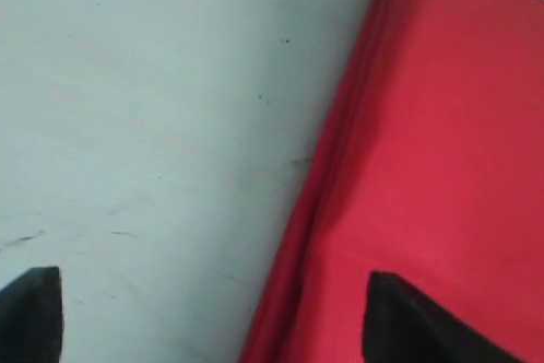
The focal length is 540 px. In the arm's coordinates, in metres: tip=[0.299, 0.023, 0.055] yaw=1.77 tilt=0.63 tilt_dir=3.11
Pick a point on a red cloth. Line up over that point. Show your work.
Red cloth: at (456, 144)
Where the gripper would land: (181, 305)
Offset right in the picture ~ 0.106 m
Offset up in the picture ~ 0.062 m
Picture right, in the arm's axes = (cos(yaw), sin(yaw)) = (cos(1.77), sin(1.77)) = (-0.198, 0.980)
Picture up, in the arm's axes = (-sin(yaw), cos(yaw)) = (-0.980, -0.198)
Move = offset right * picture right + offset up * picture up = 0.106 * (-0.198, 0.980) + 0.062 * (-0.980, -0.198) = (-0.082, 0.092) m
New position = tip + move = (0.299, 0.023) + (-0.082, 0.092) = (0.217, 0.115) m
Distance to move = sqrt((-0.082)**2 + 0.092**2) = 0.123 m
Lined up before moving (within 0.02 m)? 0.123 >= 0.02, so no
